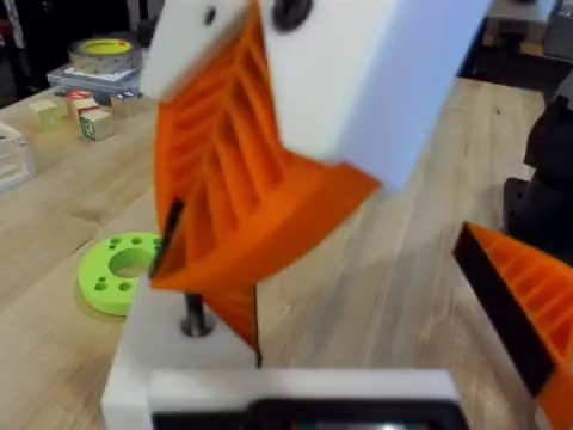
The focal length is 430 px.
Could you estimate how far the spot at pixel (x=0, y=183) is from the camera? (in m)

0.456 meters

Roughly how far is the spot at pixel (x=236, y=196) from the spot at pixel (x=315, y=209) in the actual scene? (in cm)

2.3 centimeters

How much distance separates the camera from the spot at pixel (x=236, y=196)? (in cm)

11.6 centimeters

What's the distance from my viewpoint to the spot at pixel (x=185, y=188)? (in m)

0.145 meters

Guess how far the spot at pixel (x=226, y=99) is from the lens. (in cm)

12.7 centimeters

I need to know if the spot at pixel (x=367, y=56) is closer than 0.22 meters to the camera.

yes

